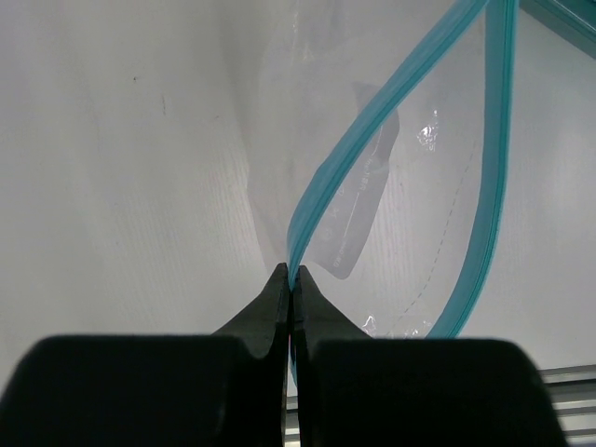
the spot at 480,407 z-depth:
3.0 cm
z offset the spot at 397,81 from the spot at 434,359:
26.6 cm
the spot at 480,407 ↔ the spot at 257,217 distance:
31.4 cm
camera depth of the spot at 257,217:
33.9 cm
